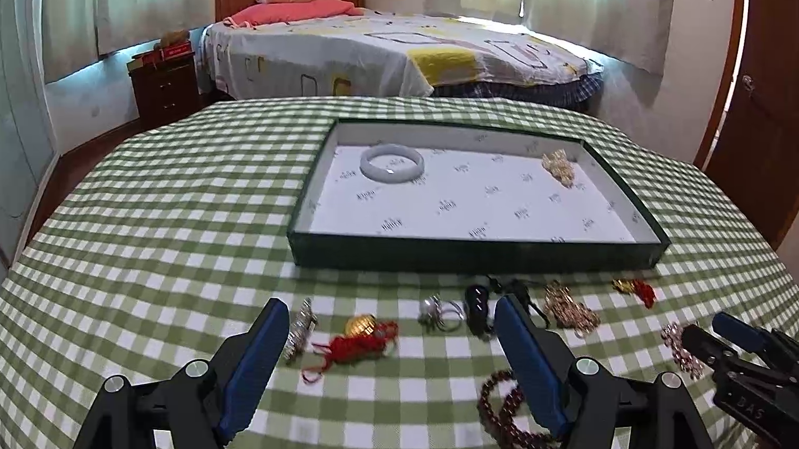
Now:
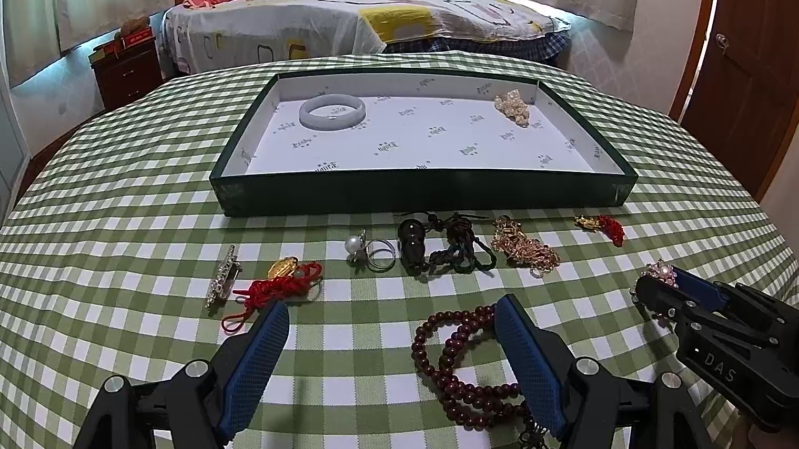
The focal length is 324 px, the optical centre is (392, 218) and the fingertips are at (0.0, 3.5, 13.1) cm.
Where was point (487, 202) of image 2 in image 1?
[539, 267]
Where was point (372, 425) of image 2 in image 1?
out of view
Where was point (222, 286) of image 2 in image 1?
[300, 338]
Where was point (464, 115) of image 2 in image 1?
[514, 174]
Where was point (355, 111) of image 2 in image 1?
[415, 166]
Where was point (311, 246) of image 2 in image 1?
[383, 303]
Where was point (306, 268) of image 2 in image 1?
[385, 327]
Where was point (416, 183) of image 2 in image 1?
[480, 250]
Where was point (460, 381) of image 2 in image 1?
[518, 429]
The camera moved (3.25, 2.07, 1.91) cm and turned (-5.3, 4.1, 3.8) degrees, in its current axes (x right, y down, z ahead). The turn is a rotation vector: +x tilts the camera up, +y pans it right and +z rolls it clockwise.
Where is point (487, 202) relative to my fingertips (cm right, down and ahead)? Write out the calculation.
Same point in image 1: (539, 267)
Lens distortion: too large to triangulate
Depth: about 22.0 cm
Right of the camera: about 6.7 cm
Down from the camera: about -1.1 cm
From the fingertips = (right, down, depth) - fingertips = (6.7, -1.1, 22.0) - (0.0, 3.5, 13.1) = (6.7, -4.6, 8.9) cm
Between the fingers? no
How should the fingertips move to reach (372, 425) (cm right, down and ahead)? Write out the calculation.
Same point in image 1: out of view, so can't triangulate
Depth: about 12.0 cm
Right of the camera: about -0.9 cm
Down from the camera: about 9.0 cm
From the fingertips = (right, down, depth) - fingertips = (-0.9, 9.0, 12.0) - (0.0, 3.5, 13.1) = (-0.9, 5.5, -1.1) cm
Between the fingers? no
